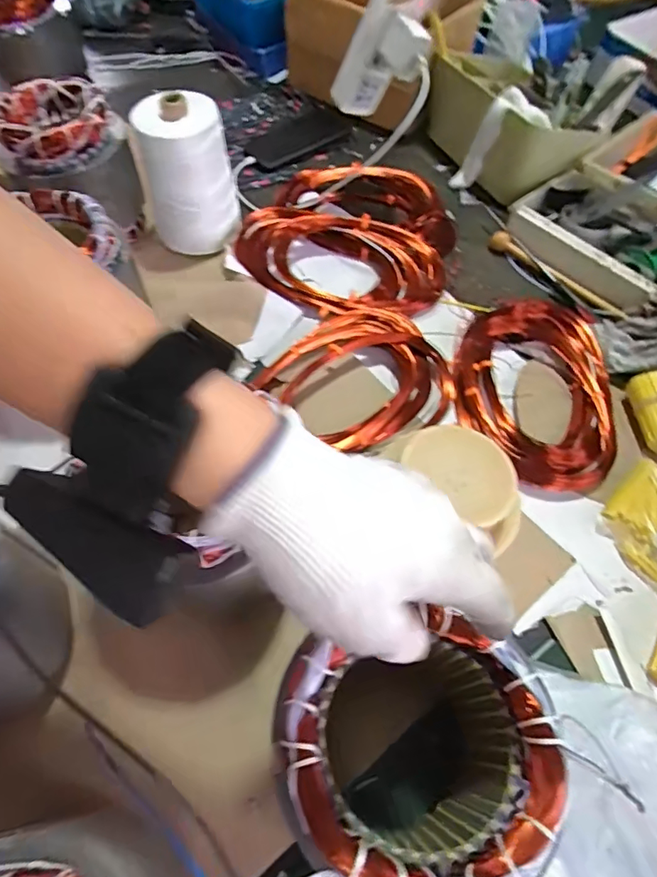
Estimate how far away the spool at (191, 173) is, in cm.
62.6
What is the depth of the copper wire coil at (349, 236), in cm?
66.4
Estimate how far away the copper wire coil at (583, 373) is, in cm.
53.3
